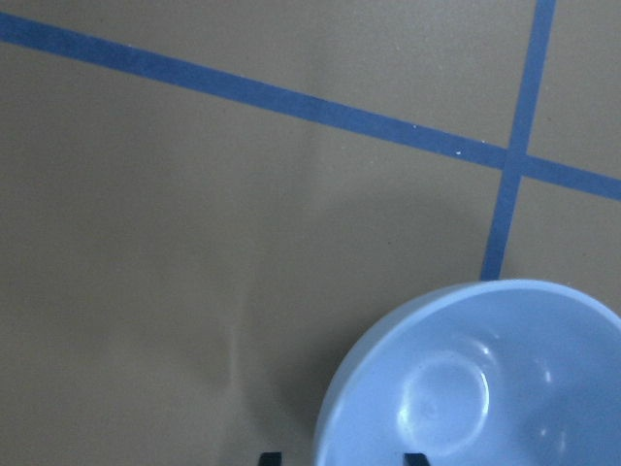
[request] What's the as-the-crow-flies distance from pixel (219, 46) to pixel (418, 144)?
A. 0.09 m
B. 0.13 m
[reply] A
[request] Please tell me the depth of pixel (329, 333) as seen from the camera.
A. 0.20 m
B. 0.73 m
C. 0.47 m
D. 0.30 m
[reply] A
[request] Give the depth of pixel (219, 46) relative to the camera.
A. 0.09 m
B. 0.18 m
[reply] B
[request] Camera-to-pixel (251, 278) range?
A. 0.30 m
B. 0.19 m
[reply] B
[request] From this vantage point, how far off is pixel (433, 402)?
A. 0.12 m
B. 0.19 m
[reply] B
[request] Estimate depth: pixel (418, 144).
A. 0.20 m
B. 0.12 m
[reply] A
